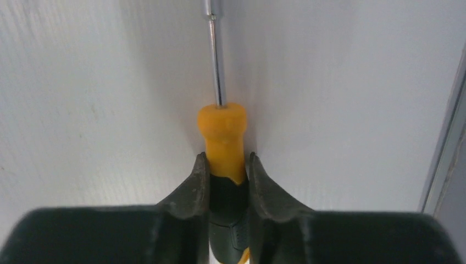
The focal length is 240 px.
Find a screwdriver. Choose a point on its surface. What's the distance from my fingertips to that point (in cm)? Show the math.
Where the fingertips would meet: pixel (232, 159), depth ≈ 14.9 cm
Screwdriver: pixel (222, 122), depth ≈ 11.9 cm
Ahead = object depth - fingertip depth = 11.9 - 14.9 = -3.0 cm
Right of the fingertips ≈ -0.5 cm
Down from the fingertips ≈ -2.2 cm
Straight-line distance = √(ahead² + right² + down²) = √((-3.0)² + (-0.5)² + (-2.2)²) = 3.8 cm
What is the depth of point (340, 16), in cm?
11.5
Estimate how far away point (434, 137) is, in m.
0.143
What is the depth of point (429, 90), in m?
0.130
